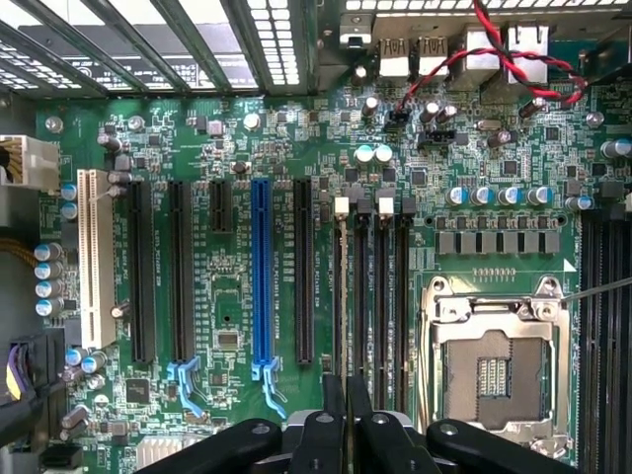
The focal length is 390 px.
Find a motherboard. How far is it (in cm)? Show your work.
Position in the image: (260, 246)
Endpoints: (62, 281), (580, 271)
Span in the image = √((580 − 62)² + (281 − 271)²) = 518 px
Physical span ≈ 26.6 cm
Distance from the camera = focal length × physical span / span in the image = 390 × 26.6 / 518 = 20.0 cm
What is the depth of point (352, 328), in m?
0.198
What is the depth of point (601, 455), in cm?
19.7
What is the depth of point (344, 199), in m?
0.179
